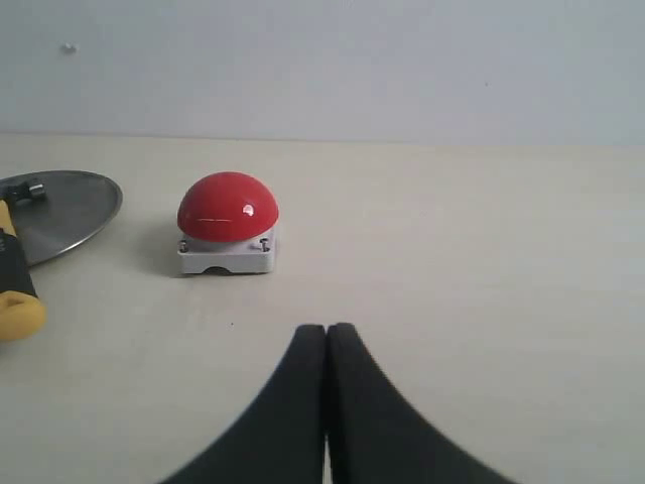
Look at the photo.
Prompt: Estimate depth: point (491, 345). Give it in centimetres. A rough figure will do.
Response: I'd say 37 centimeters.

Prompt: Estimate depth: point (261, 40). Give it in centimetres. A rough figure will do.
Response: I'd say 62 centimeters.

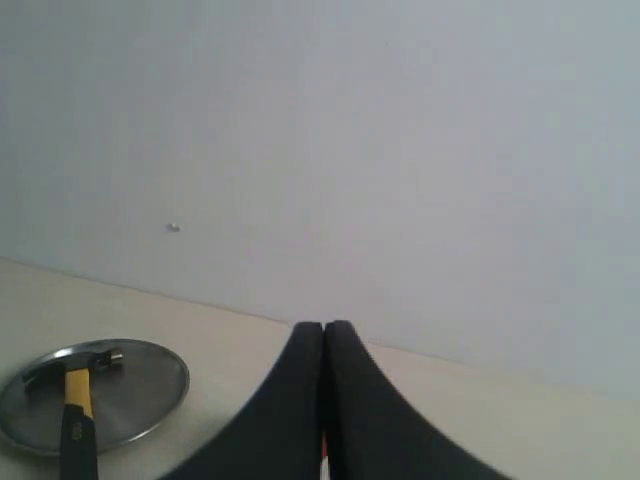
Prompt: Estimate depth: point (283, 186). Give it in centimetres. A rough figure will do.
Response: I'd say 67 centimeters.

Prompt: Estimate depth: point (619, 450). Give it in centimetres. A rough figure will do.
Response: I'd say 55 centimeters.

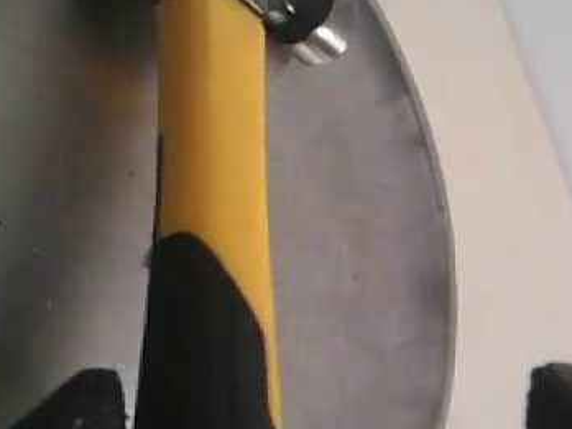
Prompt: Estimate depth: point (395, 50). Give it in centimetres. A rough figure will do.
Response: I'd say 26 centimeters.

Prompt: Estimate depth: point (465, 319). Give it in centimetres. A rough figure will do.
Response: I'd say 29 centimeters.

